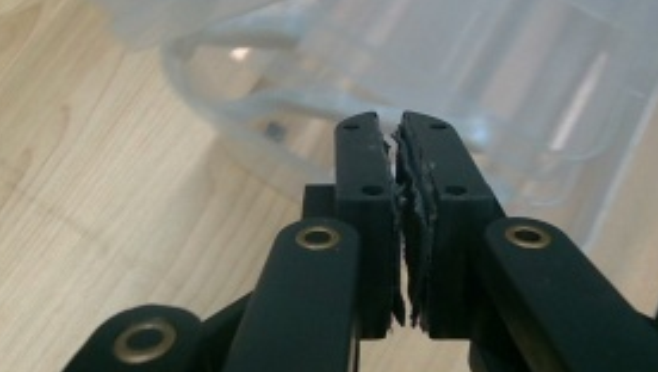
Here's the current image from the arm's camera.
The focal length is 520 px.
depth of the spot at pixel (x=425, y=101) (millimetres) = 295
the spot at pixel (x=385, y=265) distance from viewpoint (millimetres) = 84
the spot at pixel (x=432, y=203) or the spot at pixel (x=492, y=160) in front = spot at pixel (x=432, y=203)
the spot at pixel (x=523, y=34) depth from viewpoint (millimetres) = 323
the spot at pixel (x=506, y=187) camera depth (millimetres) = 295
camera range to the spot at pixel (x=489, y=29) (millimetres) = 323
